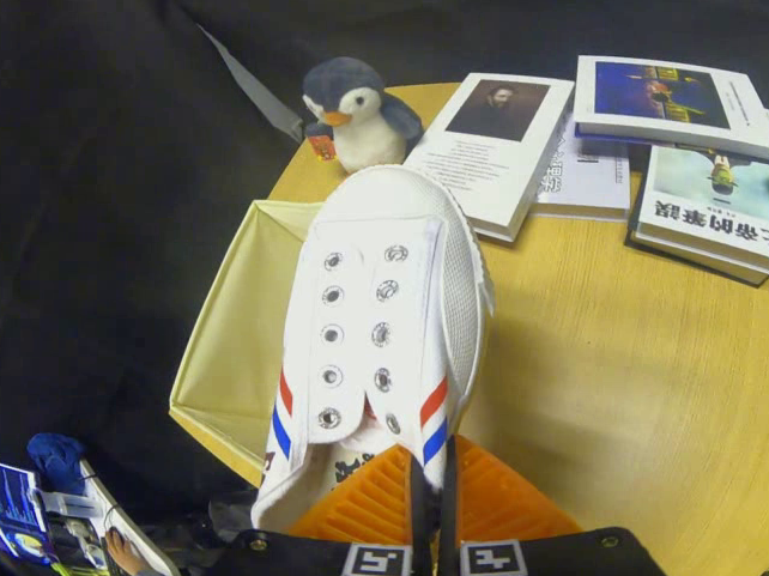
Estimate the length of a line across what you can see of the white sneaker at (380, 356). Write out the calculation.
Physical span ≈ 7.3 cm
Opposite edges: (282, 338), (477, 374)
Span in pixels = √((477 − 282)² + (374 − 338)²) = 198 px
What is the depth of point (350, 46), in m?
0.70
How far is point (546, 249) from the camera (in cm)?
45.0
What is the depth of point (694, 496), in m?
0.27
